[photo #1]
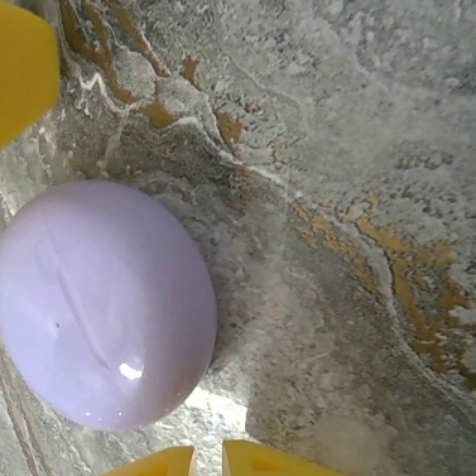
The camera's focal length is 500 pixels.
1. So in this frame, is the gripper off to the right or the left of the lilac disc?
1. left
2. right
2
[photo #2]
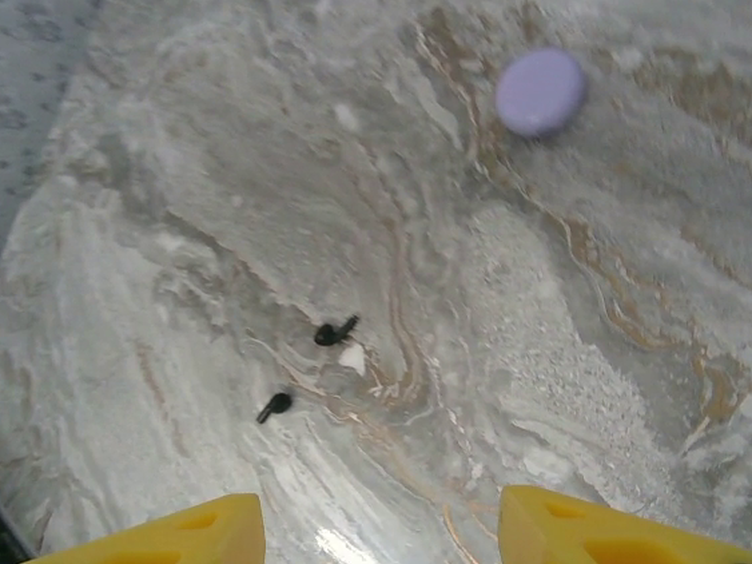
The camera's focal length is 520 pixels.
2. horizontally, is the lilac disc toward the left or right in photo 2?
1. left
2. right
2
